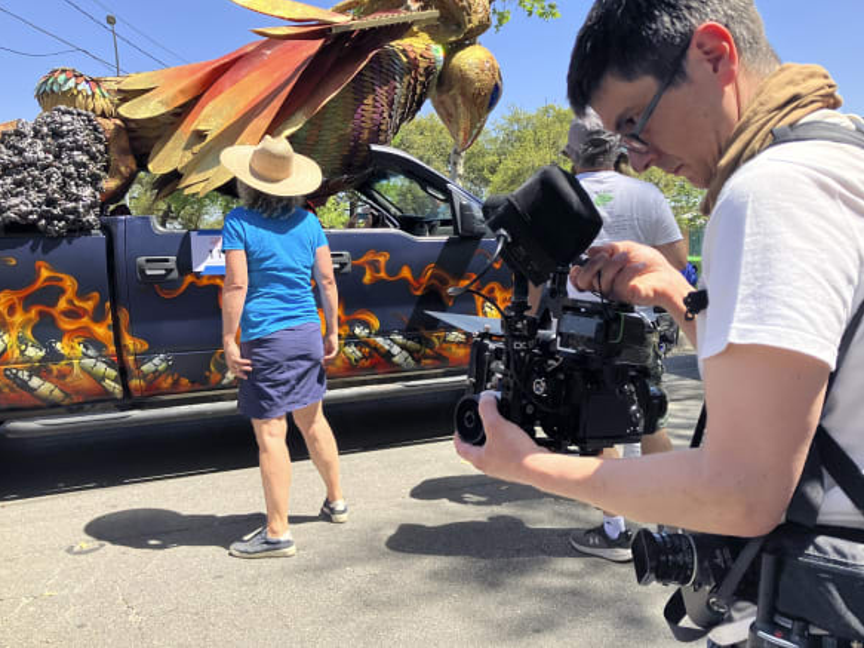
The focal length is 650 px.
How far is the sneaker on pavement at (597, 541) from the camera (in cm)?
281.1
